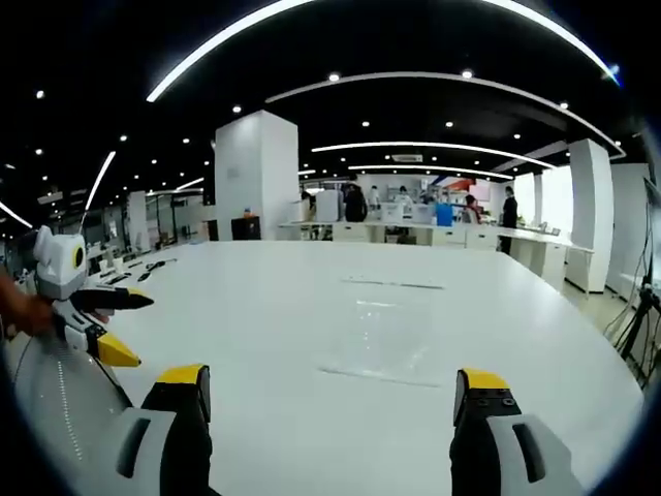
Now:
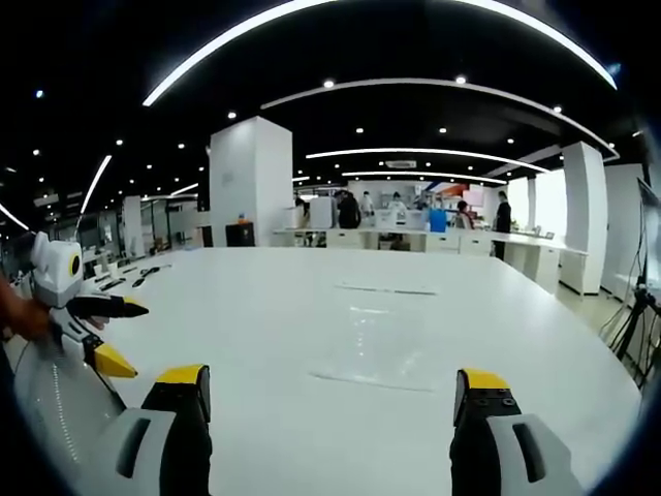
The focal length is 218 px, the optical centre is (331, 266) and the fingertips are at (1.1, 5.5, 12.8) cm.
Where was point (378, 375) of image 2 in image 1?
[385, 369]
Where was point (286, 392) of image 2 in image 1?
[291, 386]
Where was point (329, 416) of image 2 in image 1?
[335, 412]
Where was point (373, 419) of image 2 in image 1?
[379, 414]
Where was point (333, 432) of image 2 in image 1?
[338, 427]
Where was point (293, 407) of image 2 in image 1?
[298, 402]
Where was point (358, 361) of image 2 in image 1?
[365, 355]
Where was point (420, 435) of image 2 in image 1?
[426, 431]
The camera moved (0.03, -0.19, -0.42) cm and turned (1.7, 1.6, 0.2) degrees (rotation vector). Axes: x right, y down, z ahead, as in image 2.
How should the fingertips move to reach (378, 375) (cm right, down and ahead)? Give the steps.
Same point in image 1: (385, 369)
Lens distortion: too large to triangulate
Estimated depth ≈ 27.4 cm
Right of the camera ≈ 6.5 cm
Down from the camera ≈ 15.3 cm
Offset = (right, down, depth) - fingertips = (6.5, 15.3, 27.4) - (1.1, 5.5, 12.8) = (5.4, 9.8, 14.6) cm
Is that point where the fingertips would close? no
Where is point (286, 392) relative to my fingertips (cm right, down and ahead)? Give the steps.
Same point in image 1: (291, 386)
Lens distortion: too large to triangulate
Estimated depth ≈ 24.6 cm
Right of the camera ≈ -5.9 cm
Down from the camera ≈ 16.4 cm
Offset = (right, down, depth) - fingertips = (-5.9, 16.4, 24.6) - (1.1, 5.5, 12.8) = (-7.0, 10.9, 11.8) cm
Is that point where the fingertips would close? no
